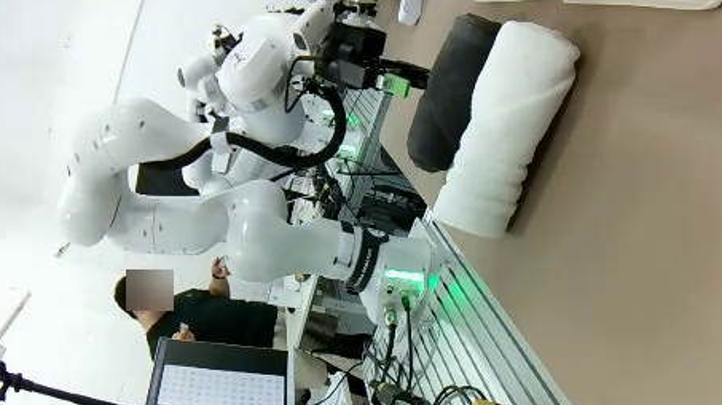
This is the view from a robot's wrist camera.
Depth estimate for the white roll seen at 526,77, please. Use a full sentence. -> The white roll seen at 526,77 lies at roughly 20.4 in from the camera.
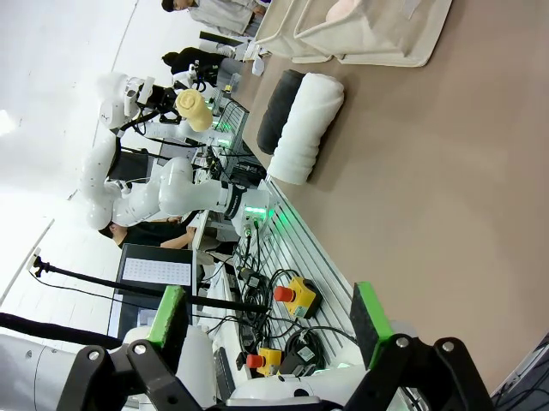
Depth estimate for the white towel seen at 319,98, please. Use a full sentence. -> The white towel seen at 319,98 lies at roughly 20.4 in from the camera.
